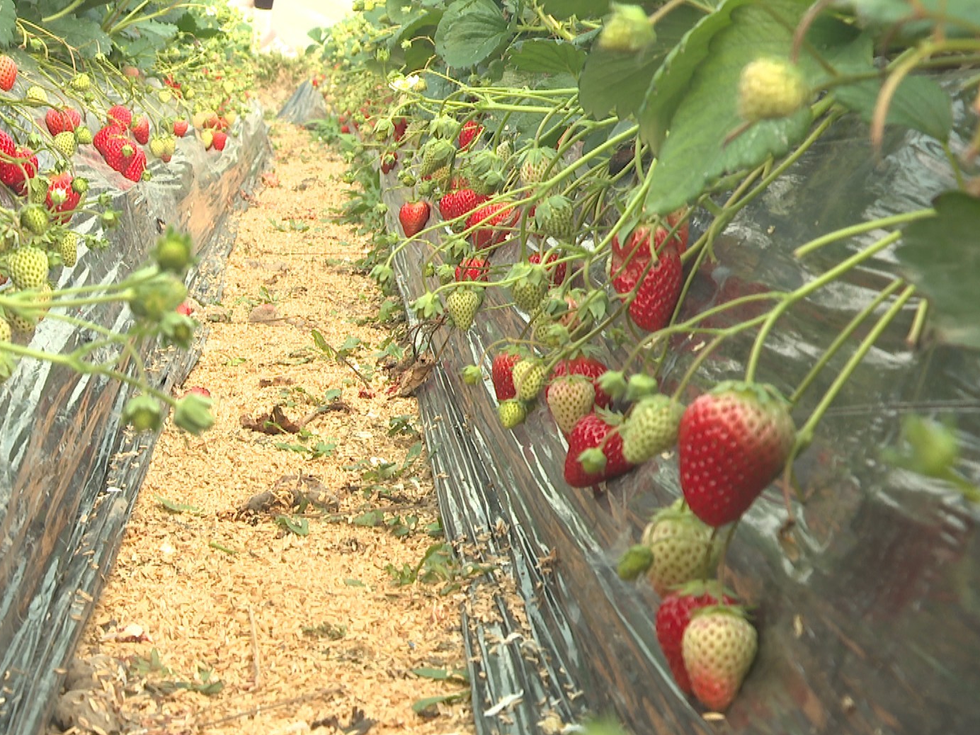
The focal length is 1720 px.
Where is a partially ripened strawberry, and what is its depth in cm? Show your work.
Location: (733, 448)
Edge pixels: (700, 519), (761, 385)
Size in the image = √((761 - 700)² + (519 - 385)²) = 147 px
Real size ≈ 4.7 cm
Distance = focal length × real size / size in the image = 1720 × 4.7 / 147 = 55.0 cm
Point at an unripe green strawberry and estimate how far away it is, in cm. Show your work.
Location: (718, 653)
Edge pixels: (714, 711), (722, 606)
Size in the image = √((722 - 714)² + (711 - 606)²) = 105 px
Real size ≈ 3.6 cm
Distance = focal length × real size / size in the image = 1720 × 3.6 / 105 = 59.0 cm
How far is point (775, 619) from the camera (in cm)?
59.5
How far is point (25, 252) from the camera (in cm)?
81.8
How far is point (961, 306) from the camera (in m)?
0.490
